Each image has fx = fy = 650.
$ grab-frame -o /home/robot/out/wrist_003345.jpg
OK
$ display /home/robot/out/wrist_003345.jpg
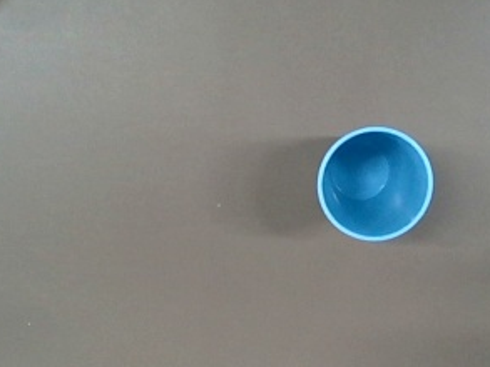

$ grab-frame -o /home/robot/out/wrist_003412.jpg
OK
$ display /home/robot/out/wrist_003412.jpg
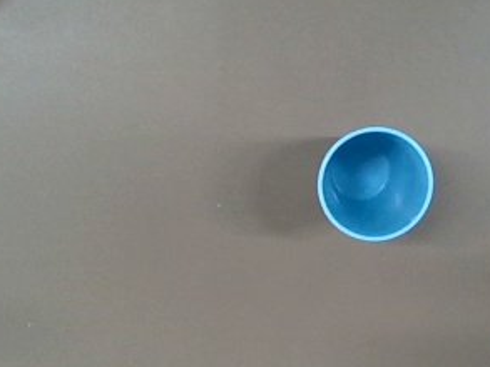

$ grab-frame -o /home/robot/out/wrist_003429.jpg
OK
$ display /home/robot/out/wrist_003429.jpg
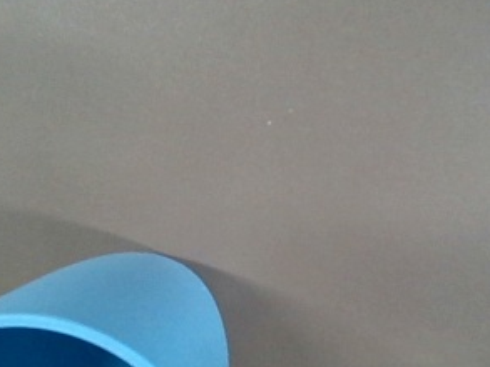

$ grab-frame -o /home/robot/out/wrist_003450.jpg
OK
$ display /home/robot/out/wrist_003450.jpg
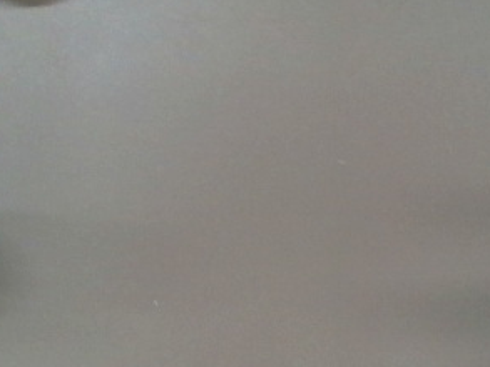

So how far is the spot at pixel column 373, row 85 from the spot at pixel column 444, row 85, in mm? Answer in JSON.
{"result_mm": 54}
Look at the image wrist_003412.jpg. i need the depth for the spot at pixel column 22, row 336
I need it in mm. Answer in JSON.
{"result_mm": 584}
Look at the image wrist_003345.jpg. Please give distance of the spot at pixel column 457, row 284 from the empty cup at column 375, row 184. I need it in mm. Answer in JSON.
{"result_mm": 115}
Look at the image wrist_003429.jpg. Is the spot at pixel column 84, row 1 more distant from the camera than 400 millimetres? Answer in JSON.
{"result": false}
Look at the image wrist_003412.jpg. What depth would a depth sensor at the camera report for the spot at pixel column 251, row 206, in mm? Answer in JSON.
{"result_mm": 555}
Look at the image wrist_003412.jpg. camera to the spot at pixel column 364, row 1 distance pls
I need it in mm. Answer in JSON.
{"result_mm": 529}
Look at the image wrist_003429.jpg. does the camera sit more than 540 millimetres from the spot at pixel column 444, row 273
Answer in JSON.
{"result": false}
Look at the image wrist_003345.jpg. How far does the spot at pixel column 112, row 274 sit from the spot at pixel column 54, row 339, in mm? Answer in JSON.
{"result_mm": 83}
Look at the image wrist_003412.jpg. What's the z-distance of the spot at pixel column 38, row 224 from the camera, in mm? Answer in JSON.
{"result_mm": 570}
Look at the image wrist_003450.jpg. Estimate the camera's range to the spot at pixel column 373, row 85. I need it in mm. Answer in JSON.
{"result_mm": 510}
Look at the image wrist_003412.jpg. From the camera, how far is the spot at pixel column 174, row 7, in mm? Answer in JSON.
{"result_mm": 541}
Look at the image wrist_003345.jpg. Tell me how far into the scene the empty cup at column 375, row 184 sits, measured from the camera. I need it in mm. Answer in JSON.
{"result_mm": 539}
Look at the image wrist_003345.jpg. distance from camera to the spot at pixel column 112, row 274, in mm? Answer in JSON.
{"result_mm": 570}
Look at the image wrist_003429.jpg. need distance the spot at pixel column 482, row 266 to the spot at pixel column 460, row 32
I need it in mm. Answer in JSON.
{"result_mm": 81}
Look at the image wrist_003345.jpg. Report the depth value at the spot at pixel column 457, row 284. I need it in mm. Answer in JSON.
{"result_mm": 548}
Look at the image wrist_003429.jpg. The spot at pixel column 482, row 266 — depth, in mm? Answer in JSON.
{"result_mm": 224}
